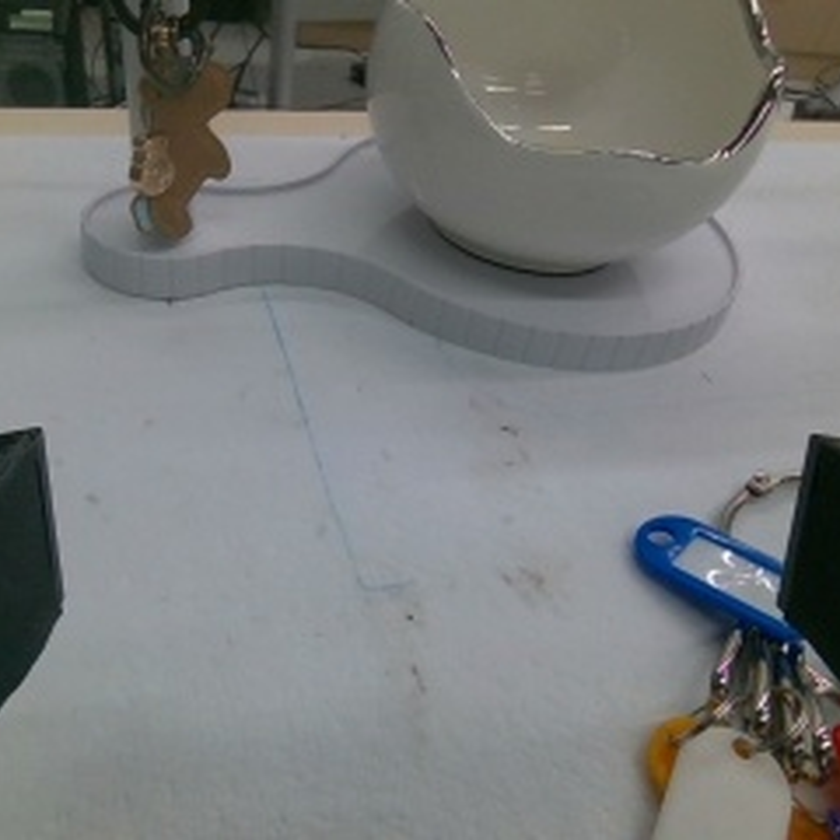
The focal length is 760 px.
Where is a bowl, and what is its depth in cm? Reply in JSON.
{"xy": [572, 113], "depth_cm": 30.2}
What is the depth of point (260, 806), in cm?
14.5
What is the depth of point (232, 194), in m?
0.291
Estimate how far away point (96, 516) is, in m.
0.190
